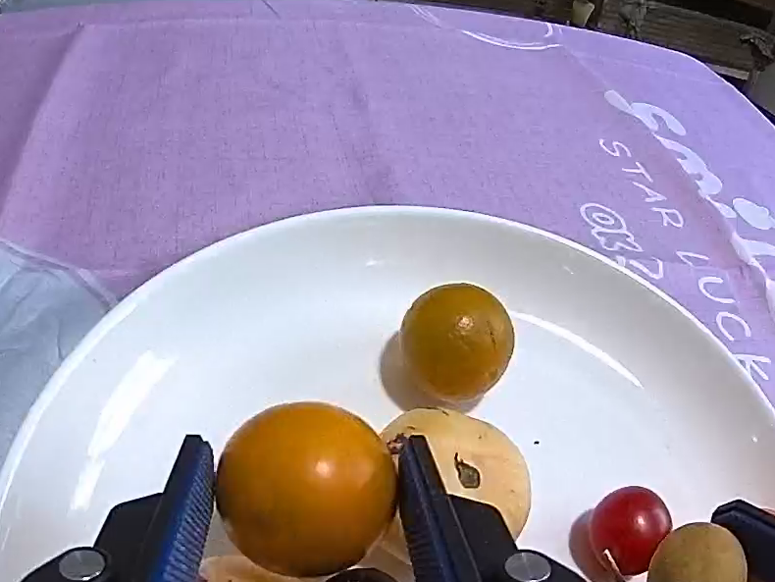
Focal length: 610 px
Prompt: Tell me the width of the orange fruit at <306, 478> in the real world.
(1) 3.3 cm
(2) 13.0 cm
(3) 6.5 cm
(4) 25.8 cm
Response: 1

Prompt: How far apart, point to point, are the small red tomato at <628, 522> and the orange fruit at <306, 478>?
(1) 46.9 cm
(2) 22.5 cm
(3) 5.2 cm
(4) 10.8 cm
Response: 4

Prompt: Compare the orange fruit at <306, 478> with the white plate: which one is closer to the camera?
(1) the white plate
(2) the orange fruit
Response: 2

